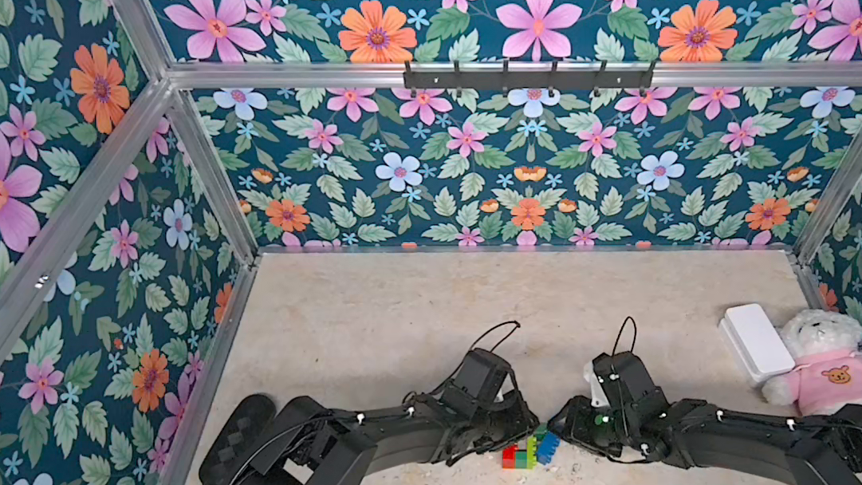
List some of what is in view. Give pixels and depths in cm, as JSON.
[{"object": "black oval remote pad", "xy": [255, 415], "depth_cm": 95.8}, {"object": "white rectangular box", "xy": [755, 343], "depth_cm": 102.5}]
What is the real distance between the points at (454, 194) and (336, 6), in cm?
39.6
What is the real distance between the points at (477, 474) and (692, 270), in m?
0.62
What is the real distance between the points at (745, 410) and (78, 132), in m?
1.08
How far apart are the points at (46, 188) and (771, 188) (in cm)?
118.5
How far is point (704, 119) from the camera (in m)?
1.03
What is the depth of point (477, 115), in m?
1.03
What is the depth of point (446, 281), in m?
1.18
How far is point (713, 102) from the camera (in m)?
1.01
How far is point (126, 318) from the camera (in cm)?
89.1
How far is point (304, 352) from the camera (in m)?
1.06
